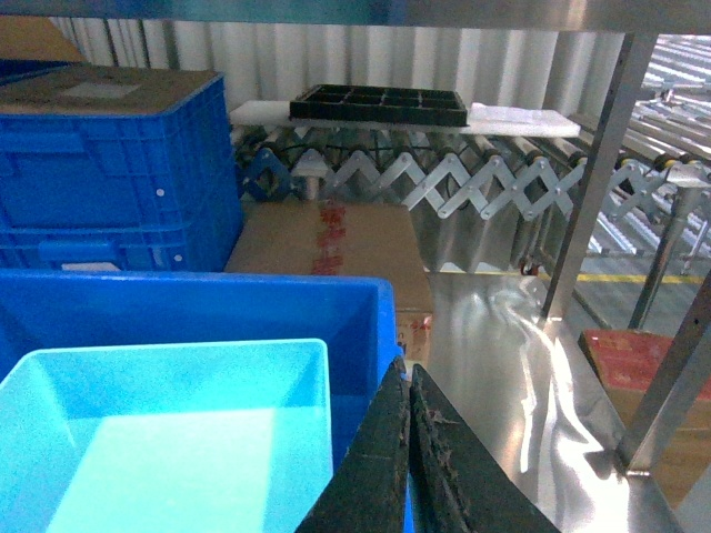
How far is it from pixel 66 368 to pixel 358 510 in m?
0.53

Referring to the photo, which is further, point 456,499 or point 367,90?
point 367,90

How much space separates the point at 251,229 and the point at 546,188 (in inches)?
27.76

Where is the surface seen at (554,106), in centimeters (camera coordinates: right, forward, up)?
(65.9, 151.1, 58.3)

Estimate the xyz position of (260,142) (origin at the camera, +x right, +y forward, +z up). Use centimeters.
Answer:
(-25.9, 112.6, 33.9)

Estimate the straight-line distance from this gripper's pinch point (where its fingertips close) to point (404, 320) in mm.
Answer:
650

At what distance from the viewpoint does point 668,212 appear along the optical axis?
1.09 m

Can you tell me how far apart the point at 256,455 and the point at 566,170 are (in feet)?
3.17

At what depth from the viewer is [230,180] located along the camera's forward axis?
91.8 cm

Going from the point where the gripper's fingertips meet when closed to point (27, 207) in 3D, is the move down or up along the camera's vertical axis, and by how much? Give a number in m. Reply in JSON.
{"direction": "up", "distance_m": 0.119}

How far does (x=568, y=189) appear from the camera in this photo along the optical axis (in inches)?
41.85

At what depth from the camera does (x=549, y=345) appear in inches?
35.98

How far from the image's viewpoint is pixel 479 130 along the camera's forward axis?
3.709 ft

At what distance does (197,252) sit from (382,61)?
3.623 ft

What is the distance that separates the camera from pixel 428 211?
1.13 m

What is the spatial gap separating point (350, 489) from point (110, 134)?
2.114 feet

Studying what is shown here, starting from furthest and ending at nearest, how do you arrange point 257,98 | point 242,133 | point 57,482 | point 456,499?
point 257,98
point 242,133
point 57,482
point 456,499

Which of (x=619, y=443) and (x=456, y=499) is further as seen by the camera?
(x=619, y=443)

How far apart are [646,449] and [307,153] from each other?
2.899 feet

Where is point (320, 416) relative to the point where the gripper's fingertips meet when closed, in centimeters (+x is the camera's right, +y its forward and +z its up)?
(-5.6, 39.4, -13.5)

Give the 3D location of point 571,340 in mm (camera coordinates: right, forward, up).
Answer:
(438, 926, -136)

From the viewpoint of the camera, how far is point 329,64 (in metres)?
1.50

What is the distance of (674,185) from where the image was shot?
1.06 metres

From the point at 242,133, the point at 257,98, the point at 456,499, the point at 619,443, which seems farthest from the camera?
the point at 257,98

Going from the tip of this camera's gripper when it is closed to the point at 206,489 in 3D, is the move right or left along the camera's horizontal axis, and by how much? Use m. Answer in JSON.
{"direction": "left", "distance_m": 0.167}

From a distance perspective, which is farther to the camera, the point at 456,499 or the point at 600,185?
the point at 600,185

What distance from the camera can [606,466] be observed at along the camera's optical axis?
2.267 feet
